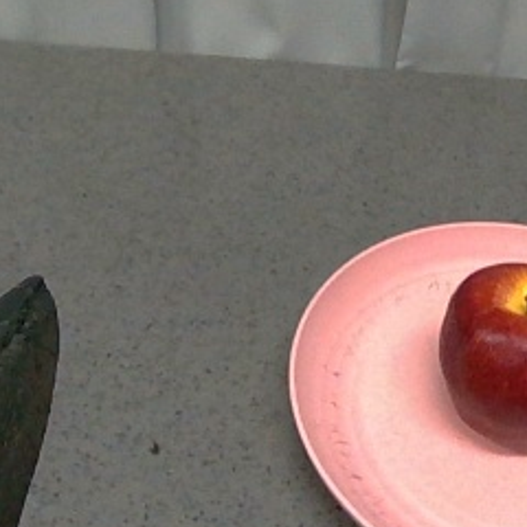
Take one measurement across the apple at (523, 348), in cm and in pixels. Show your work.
Physical span: about 8.3 cm
Edge pixels: (523, 264), (523, 449)
Span in pixels = 449 - 264 = 185 px
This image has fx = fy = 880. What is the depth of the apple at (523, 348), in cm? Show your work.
Depth = focal length * physical span / span in pixels = 880 * 8.3 / 185 = 39.5 cm
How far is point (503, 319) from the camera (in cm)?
38.9
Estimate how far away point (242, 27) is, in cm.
72.8
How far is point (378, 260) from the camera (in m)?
0.49
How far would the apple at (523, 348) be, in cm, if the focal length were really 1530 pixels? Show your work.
Depth = focal length * physical span / span in pixels = 1530 * 8.3 / 185 = 68.6 cm
